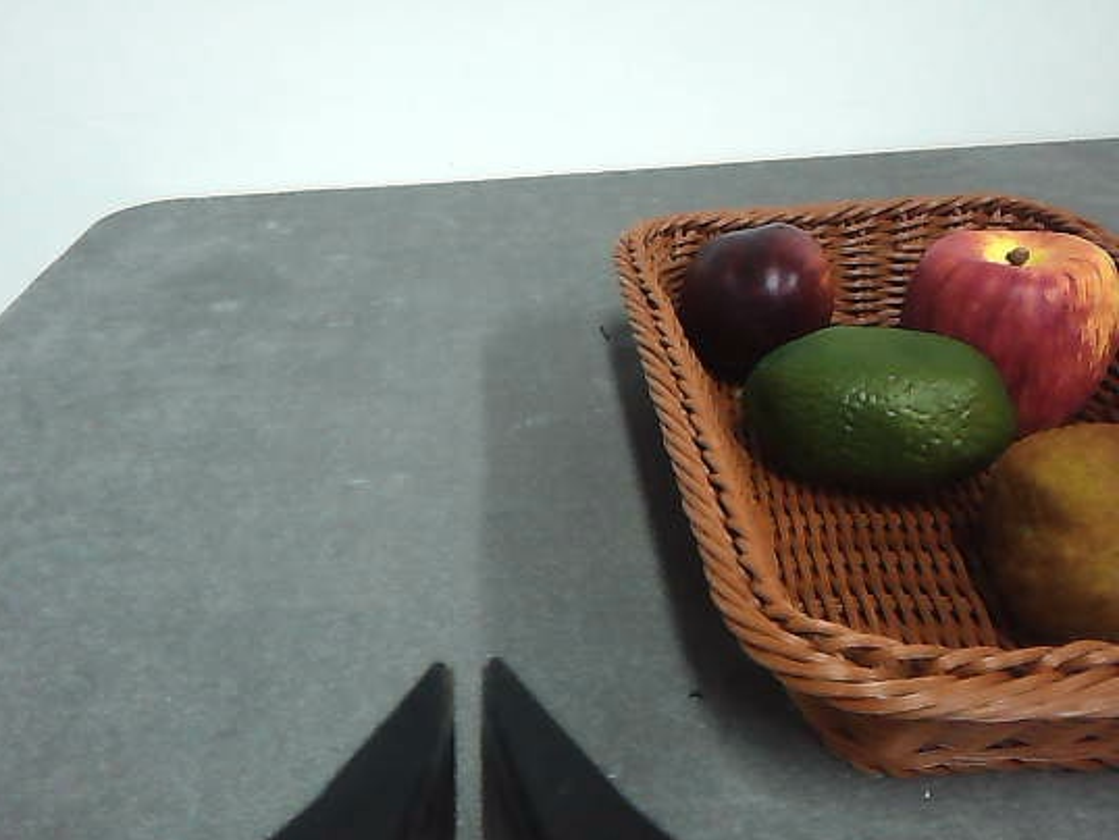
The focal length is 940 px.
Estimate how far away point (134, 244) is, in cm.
65.3
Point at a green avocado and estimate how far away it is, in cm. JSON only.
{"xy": [857, 408], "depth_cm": 29.6}
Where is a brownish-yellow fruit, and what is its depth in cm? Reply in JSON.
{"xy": [1051, 493], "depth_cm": 24.8}
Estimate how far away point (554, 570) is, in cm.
32.1
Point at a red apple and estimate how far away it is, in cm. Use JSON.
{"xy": [1028, 296], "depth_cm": 31.4}
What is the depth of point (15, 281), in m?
0.748
